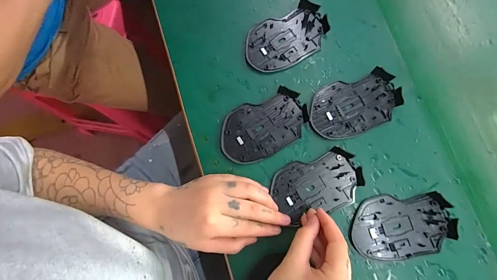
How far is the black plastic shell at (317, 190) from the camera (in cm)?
31.7
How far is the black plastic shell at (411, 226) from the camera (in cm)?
30.5
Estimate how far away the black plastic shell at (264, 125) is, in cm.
33.1
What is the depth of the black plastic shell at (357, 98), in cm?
33.2
